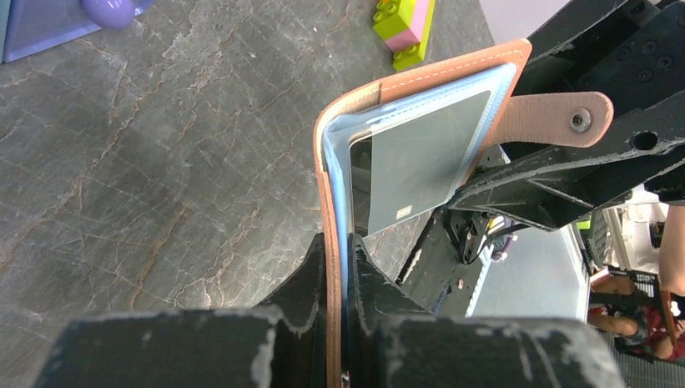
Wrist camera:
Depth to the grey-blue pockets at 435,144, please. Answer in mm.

Relative to the camera, the grey-blue pockets at 435,144 sits at a depth of 136 millimeters.

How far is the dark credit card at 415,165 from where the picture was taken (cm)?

The dark credit card at 415,165 is at a depth of 14.1 centimeters.

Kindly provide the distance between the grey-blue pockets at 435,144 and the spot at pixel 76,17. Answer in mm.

The 3D distance between the grey-blue pockets at 435,144 and the spot at pixel 76,17 comes to 163 millimeters.

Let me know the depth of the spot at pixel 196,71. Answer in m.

The depth of the spot at pixel 196,71 is 0.216 meters.

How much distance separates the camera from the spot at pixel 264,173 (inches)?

The distance from the camera to the spot at pixel 264,173 is 9.5 inches.

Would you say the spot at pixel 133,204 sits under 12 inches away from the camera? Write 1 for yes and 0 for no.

1

